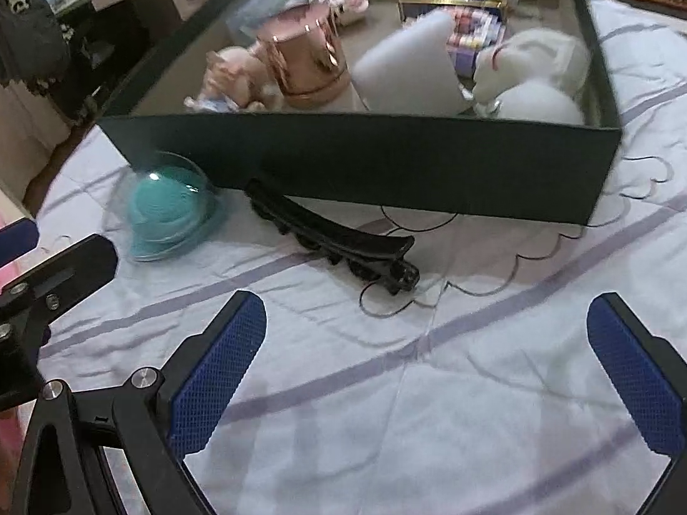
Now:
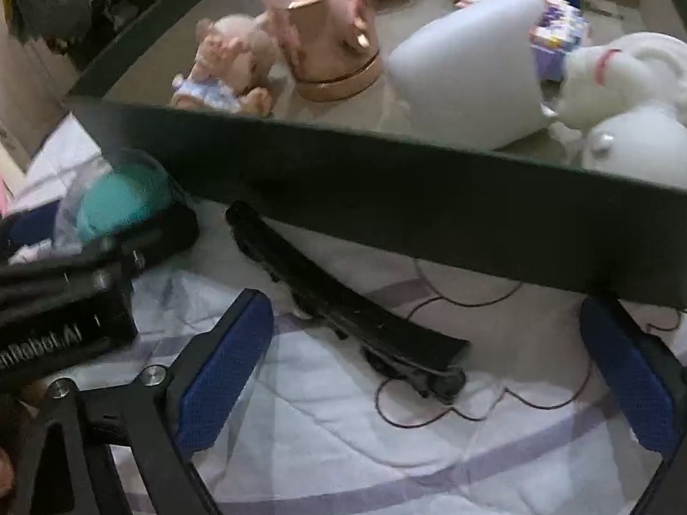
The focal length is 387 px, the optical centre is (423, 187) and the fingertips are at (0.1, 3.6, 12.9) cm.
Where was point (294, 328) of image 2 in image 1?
[299, 262]
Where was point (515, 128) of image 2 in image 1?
[445, 109]
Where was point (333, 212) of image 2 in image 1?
[321, 176]
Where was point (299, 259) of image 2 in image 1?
[300, 210]
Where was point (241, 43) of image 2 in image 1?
[241, 68]
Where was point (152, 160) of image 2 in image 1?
[182, 158]
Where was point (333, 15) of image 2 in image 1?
[309, 43]
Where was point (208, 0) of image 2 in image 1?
[203, 35]
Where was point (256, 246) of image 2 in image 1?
[269, 206]
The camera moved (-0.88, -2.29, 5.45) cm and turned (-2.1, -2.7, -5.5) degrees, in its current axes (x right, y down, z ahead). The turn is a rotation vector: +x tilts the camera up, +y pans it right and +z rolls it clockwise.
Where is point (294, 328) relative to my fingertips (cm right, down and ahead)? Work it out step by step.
In image 1: (299, 262)
Lens distortion: too large to triangulate
Depth ≈ 11.2 cm
Right of the camera ≈ -4.1 cm
Down from the camera ≈ 4.5 cm
From the fingertips = (right, down, depth) - fingertips = (-4.1, 4.5, 11.2) - (0.1, 3.6, 12.9) = (-4.2, 0.9, -1.7) cm
Would the fingertips close on that exact spot? maybe
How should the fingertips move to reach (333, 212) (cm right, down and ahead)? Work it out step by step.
In image 1: (321, 176)
Lens distortion: small
Corrected for the turn = (321, 176) rotated by (2.1, 2.7, 5.5) degrees = (342, 153)
Disparity in y = 153 - 212 = -59 px
Pixels from centre = 153 - 187 = -34 px
Depth = (focal length × move down - pixels from centre × move ahead) / disparity = (387 × (-2.29) - (-34) × 5.45) / (-59) = (-886.23 - (-185.3)) / (-59) = -700.93 / (-59) = 11.9 cm
Right of the camera = (x - centre x) × depth / focal length = (333 - 423) × 11.9 / 387 = -2.8 cm
Down from the camera = (y - centre y) × depth / focal length = (212 - 187) × 11.9 / 387 = 0.8 cm
From the fingertips = (right, down, depth) - fingertips = (-2.8, 0.8, 11.9) - (0.1, 3.6, 12.9) = (-2.9, -2.8, -1.0) cm
Would the fingertips close on that exact spot? no
